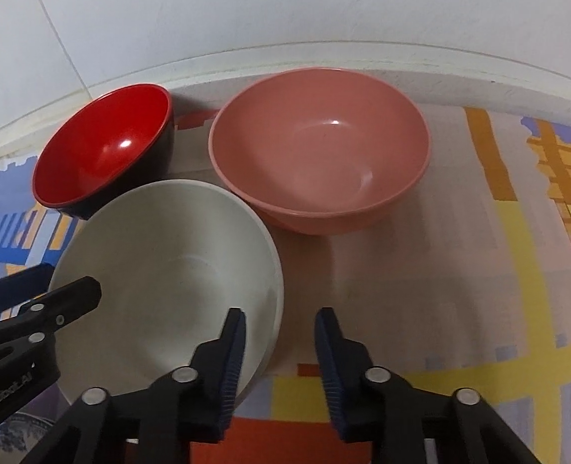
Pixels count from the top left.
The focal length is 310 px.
[request] Guess how far the pink bowl @ 319,151 is from the lens.
[reply] 20.6 cm
[request] Compute the norm of the vector from the spot at 363,256 to the pink bowl @ 319,151.
[reply] 7.8 cm
[request] Checking: how far is the spot at 112,125 from my camera right now?
[reply] 21.6 cm
[request] What is the true 3D distance from the spot at 359,331 to the spot at 375,21?
[reply] 22.3 cm
[request] Camera distance of the spot at 363,256?
[reply] 18.0 cm
[request] So how far is the spot at 382,226 from the spot at 112,125?
[reply] 22.4 cm
[request] how far is the spot at 93,256 from the spot at 421,62 in real life
[reply] 28.0 cm
